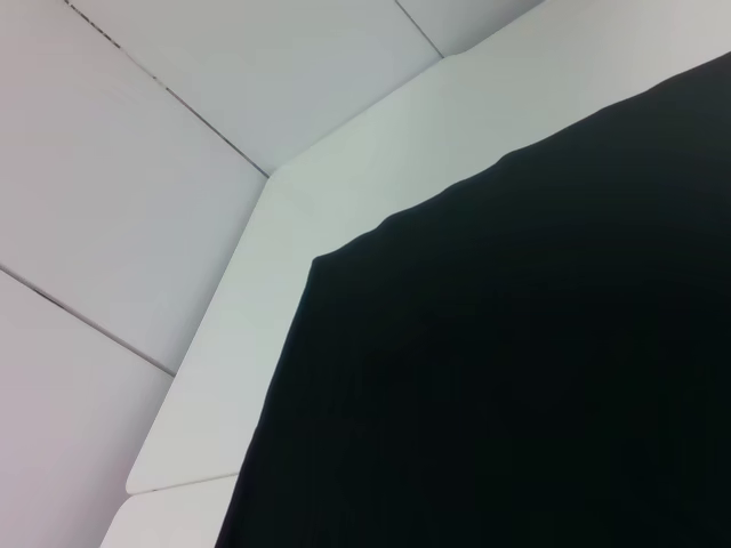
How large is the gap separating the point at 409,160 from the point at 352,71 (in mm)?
228

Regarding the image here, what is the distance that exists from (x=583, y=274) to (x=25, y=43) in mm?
807

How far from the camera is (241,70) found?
1.01m

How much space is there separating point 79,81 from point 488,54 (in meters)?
0.56

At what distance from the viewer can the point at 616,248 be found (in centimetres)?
48.2

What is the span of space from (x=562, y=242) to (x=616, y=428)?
0.17 meters

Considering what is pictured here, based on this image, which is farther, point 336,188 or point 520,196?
point 336,188

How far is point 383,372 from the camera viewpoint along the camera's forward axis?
0.59 meters

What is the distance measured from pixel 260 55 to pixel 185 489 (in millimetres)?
595

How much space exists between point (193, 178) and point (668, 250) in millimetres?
778

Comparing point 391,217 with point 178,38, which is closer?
point 391,217

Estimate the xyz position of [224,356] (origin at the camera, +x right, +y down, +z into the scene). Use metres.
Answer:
(-0.185, 0.101, 0.866)

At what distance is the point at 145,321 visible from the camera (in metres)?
0.95

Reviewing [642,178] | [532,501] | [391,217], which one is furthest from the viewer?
[391,217]

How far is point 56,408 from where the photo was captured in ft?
2.77

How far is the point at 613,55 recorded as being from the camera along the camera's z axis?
0.65 metres

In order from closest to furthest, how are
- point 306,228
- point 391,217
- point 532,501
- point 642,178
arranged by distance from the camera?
point 532,501 → point 642,178 → point 391,217 → point 306,228

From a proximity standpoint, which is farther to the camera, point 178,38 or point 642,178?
point 178,38

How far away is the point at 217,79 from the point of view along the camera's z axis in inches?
40.51

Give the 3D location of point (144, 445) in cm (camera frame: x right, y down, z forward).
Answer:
(-28.6, 21.3, 87.4)

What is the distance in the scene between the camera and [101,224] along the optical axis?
94.0cm

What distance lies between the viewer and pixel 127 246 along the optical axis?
0.96m

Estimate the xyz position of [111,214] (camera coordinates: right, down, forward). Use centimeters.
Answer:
(-35.8, -8.5, 95.5)
